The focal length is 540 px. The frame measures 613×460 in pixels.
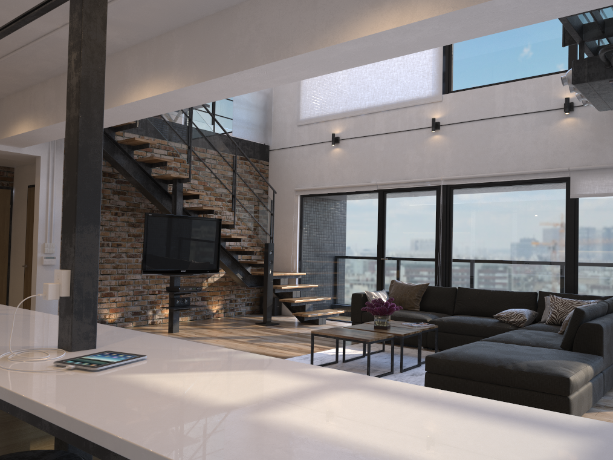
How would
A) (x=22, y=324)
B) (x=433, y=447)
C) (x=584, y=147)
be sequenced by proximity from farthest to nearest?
(x=584, y=147) > (x=22, y=324) > (x=433, y=447)

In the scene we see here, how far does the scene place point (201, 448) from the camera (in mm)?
1019

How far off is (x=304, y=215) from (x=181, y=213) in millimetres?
2555

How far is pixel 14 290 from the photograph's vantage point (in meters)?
7.67

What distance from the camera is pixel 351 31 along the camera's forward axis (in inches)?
113

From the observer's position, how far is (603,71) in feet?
13.7

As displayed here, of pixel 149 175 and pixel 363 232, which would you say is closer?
pixel 149 175

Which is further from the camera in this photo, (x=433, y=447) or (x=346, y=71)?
(x=346, y=71)

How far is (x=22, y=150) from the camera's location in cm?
628

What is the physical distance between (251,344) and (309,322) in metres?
2.09

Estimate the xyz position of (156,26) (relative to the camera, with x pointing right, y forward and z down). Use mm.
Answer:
(-1069, 3837, -1447)

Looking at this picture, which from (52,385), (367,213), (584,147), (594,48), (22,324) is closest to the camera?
(52,385)

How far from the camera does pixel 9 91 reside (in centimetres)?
555

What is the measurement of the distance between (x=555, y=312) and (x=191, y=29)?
446 cm

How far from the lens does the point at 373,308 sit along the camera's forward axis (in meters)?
5.10

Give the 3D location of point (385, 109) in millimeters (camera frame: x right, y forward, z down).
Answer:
(1175, 8006, -1795)

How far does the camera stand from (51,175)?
21.4 ft

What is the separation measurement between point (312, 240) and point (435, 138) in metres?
2.64

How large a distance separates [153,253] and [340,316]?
10.7 ft

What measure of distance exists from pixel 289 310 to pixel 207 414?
25.8 feet

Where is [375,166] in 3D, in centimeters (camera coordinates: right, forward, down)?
(104, 808, -95)

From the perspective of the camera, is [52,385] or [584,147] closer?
[52,385]

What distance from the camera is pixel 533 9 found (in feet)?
8.13
